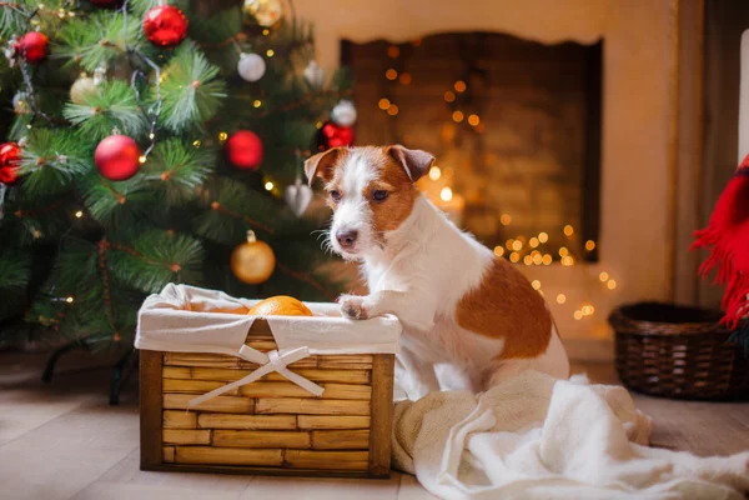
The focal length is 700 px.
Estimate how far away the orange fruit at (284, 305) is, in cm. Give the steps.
Opposite edges: (248, 311), (311, 311)
Real span ≈ 17.3 cm
Span in pixels = 311 − 248 = 63 px
Depth = focal length × real span ÷ span in pixels = 700 × 17.3 ÷ 63 = 192.2 cm
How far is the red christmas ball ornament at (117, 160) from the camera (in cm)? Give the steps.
Opposite edges: (93, 157), (140, 157)
Real span ≈ 14.2 cm
Span in pixels = 140 − 93 = 47 px
Depth = focal length × real span ÷ span in pixels = 700 × 14.2 ÷ 47 = 211.5 cm
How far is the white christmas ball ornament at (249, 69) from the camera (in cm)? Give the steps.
Opposite edges: (251, 52), (251, 82)
Real span ≈ 10.2 cm
Span in pixels = 82 − 52 = 30 px
Depth = focal length × real span ÷ span in pixels = 700 × 10.2 ÷ 30 = 238.0 cm
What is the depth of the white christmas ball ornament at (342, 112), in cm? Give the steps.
Opposite edges: (344, 99), (344, 126)
Real span ≈ 10.3 cm
Span in pixels = 126 − 99 = 27 px
Depth = focal length × real span ÷ span in pixels = 700 × 10.3 ÷ 27 = 267.0 cm
